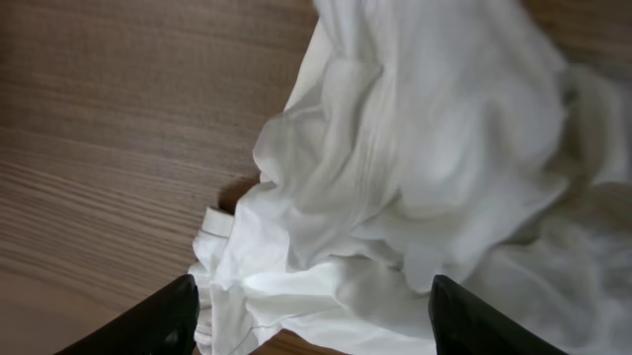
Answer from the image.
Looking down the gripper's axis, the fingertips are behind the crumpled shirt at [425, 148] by six centimetres.
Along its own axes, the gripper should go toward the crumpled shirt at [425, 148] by five centimetres to the right and two centimetres up.
